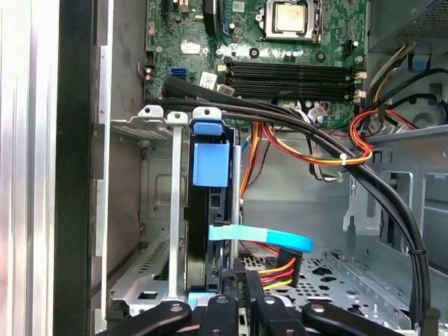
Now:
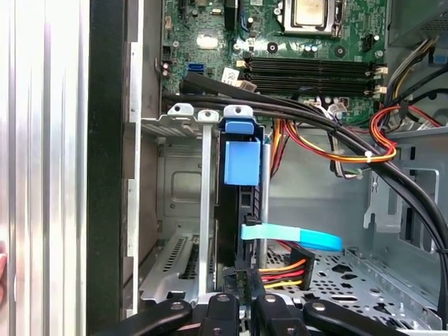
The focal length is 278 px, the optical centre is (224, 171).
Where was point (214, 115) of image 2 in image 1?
[183, 116]
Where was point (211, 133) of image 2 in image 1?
[181, 135]
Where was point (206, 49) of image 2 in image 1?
[189, 54]
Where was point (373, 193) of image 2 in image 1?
[352, 196]
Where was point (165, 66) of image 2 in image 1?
[148, 70]
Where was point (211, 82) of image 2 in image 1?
[189, 86]
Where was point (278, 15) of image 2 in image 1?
[259, 21]
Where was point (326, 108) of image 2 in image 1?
[306, 112]
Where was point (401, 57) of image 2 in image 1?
[381, 63]
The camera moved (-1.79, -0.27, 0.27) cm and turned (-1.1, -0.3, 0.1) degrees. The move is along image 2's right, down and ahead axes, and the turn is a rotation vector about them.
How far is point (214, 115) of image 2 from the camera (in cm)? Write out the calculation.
In image 1: (183, 116)
Lens distortion: small
Corrected for the turn = (183, 116) rotated by (1.1, 0.3, -0.1) degrees = (184, 111)
Disparity in x = 184 − 214 = -30 px
Pixels from centre = 184 − 224 = -40 px
Depth = (focal length × move right − pixels from centre × move ahead) / disparity = (278 × (-1.79) − (-40) × 0.27) / (-30) = (-497.62 − (-10.8)) / (-30) = -486.82 / (-30) = 16.2 cm
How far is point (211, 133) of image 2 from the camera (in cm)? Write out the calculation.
In image 1: (181, 135)
Lens distortion: small
Corrected for the turn = (181, 135) rotated by (1.1, 0.3, -0.1) degrees = (182, 130)
Disparity in x = 182 − 211 = -29 px
Pixels from centre = 182 − 224 = -42 px
Depth = (focal length × move right − pixels from centre × move ahead) / disparity = (278 × (-1.79) − (-42) × 0.27) / (-29) = (-497.62 − (-11.34)) / (-29) = -486.28 / (-29) = 16.8 cm
